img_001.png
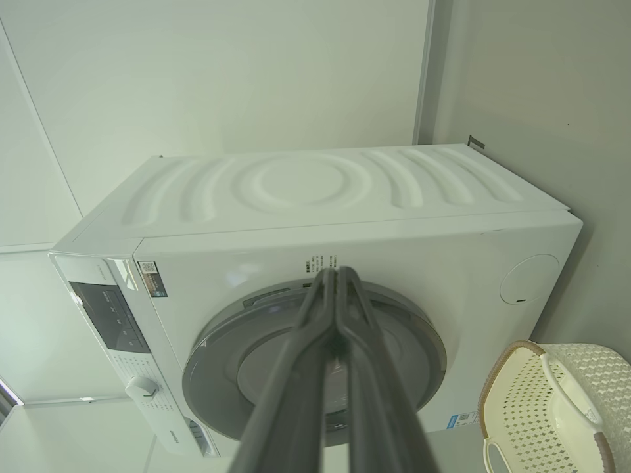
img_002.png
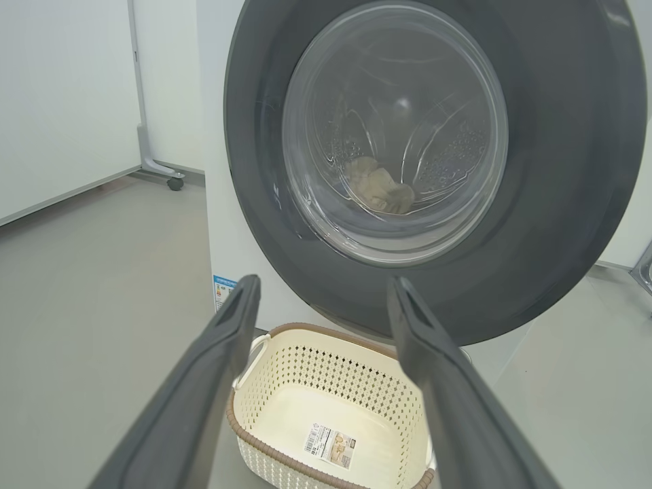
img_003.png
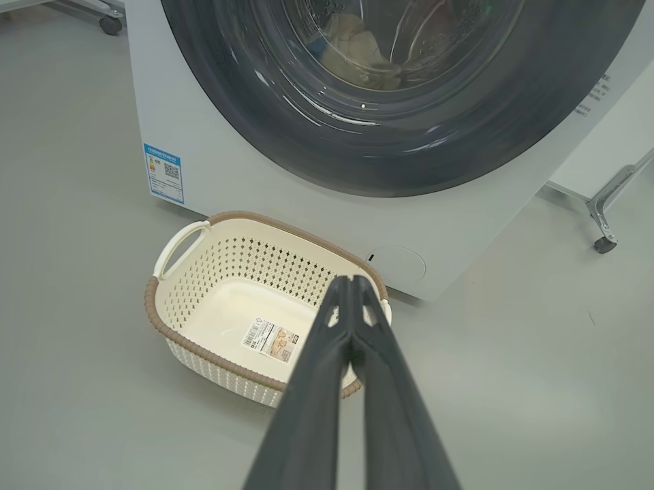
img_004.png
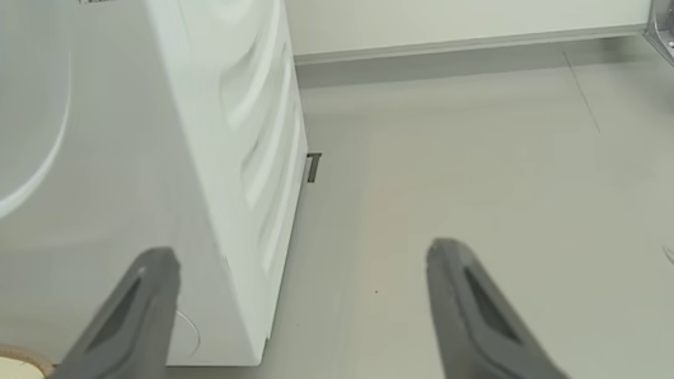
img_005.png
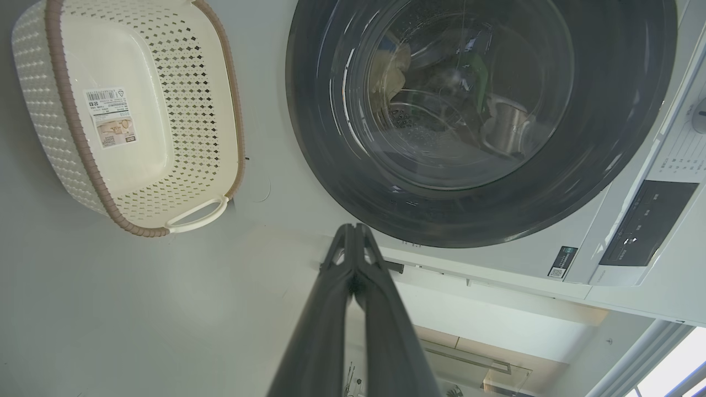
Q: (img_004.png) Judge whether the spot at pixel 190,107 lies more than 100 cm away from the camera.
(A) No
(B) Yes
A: A
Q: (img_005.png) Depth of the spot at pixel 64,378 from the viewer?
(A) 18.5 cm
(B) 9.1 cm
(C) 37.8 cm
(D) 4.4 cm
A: C
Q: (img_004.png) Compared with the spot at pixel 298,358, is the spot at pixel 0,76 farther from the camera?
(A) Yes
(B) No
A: B
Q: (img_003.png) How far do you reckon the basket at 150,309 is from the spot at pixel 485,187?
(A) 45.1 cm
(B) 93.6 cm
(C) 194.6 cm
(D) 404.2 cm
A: A
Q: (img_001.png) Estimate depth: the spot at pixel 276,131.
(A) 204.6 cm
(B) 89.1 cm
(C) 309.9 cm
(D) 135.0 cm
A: B
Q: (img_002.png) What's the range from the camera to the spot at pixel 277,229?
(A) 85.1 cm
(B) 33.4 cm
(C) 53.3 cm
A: C
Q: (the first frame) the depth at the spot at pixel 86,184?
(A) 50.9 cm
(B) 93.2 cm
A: B
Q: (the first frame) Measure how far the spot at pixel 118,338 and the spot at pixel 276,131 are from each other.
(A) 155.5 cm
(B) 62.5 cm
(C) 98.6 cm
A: B
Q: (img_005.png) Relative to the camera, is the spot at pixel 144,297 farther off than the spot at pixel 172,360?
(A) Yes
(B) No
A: B
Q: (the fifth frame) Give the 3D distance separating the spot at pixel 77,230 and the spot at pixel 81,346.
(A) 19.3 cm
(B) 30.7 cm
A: A
